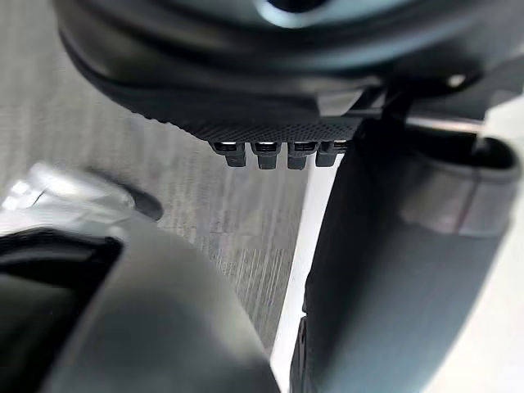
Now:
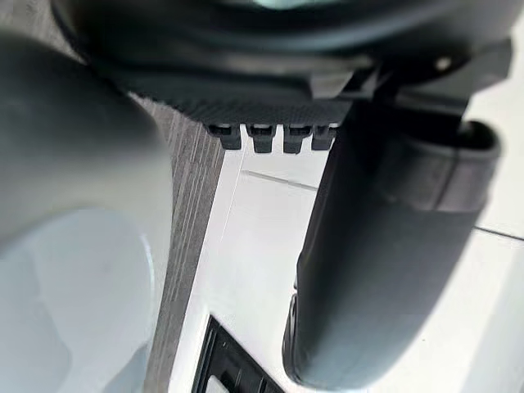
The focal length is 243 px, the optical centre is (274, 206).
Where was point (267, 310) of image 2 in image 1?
hidden
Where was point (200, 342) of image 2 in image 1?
[294, 326]
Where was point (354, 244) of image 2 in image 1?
on the gripper
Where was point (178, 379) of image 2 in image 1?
[274, 364]
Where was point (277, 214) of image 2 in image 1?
hidden
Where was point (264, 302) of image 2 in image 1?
hidden
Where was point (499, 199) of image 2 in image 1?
out of view
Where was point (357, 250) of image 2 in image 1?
on the gripper
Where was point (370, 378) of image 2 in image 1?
out of view
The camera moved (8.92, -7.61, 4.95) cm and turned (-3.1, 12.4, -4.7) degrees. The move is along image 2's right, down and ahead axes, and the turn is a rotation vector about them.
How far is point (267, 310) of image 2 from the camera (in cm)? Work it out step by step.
Match in image 1: hidden, so can't triangulate
Estimated depth ≈ 56.0 cm
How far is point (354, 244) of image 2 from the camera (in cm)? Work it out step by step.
Match in image 1: it moves with the camera, so can't triangulate
Estimated depth ≈ 4.5 cm
